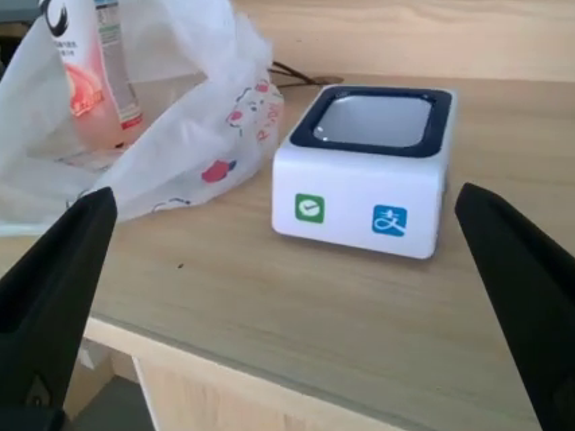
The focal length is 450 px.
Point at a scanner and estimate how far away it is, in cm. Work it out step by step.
Position in the image: (368, 171)
Edge pixels: (277, 152), (446, 176)
Size in the image = sqrt((446 - 277)**2 + (176 - 152)**2) = 171 px
Physical size ~ 9.7 cm
Depth = focal length * physical size / size in the image = 450 * 9.7 / 171 = 25.5 cm
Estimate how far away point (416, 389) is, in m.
0.196
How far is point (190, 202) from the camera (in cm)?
33.4
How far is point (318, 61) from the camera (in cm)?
64.0
